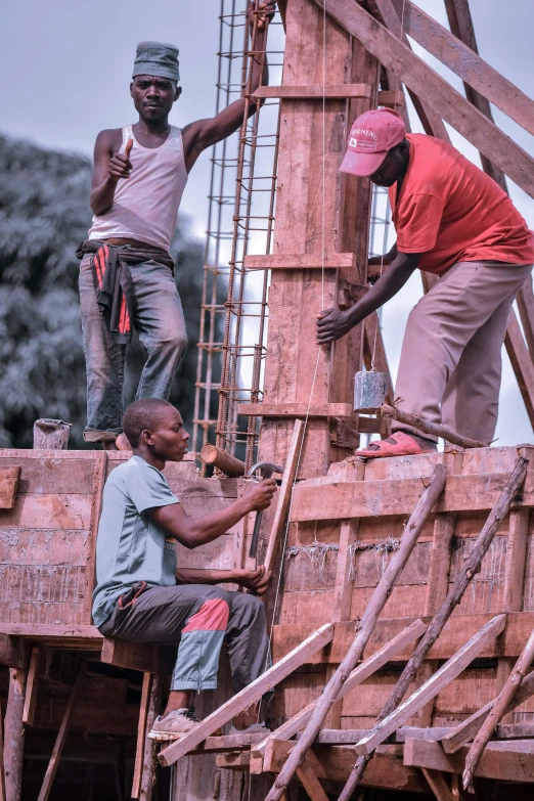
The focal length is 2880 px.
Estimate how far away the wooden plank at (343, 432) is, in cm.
1807.8
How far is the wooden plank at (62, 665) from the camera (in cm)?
1912.5
